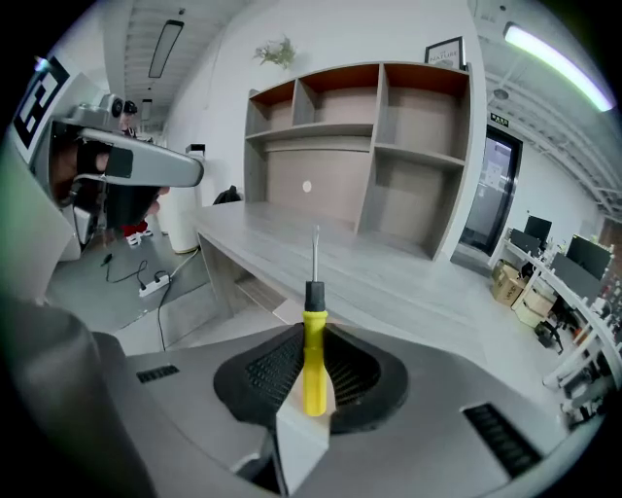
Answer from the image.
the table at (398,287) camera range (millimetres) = 249
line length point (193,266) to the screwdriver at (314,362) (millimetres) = 1154
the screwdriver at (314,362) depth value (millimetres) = 100
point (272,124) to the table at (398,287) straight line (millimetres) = 919
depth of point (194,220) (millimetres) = 452
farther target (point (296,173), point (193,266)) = point (193,266)
